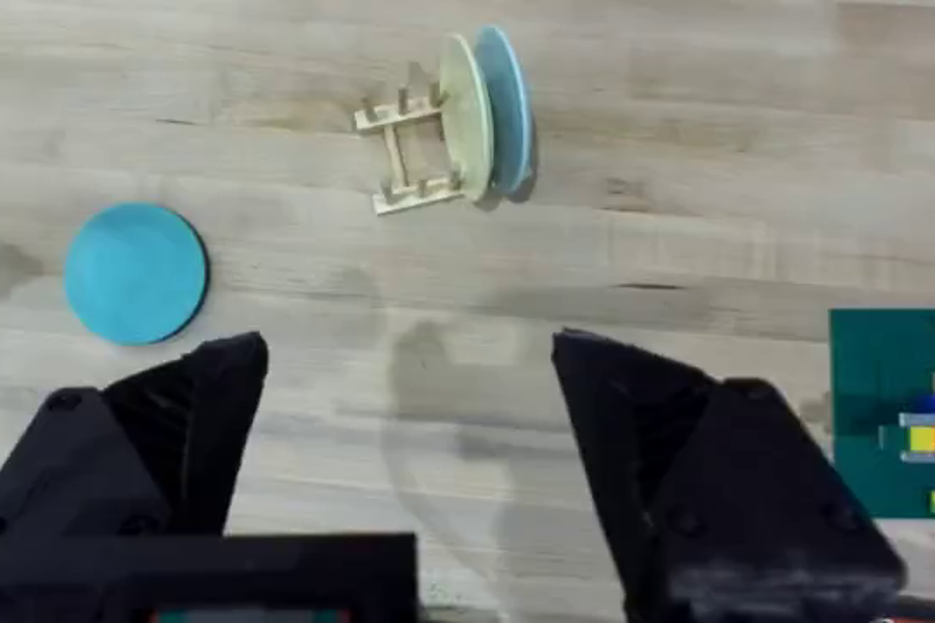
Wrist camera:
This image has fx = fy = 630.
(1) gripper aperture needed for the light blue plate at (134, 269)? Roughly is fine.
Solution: 12 centimeters
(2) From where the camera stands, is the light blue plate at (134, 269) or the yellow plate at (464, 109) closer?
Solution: the yellow plate
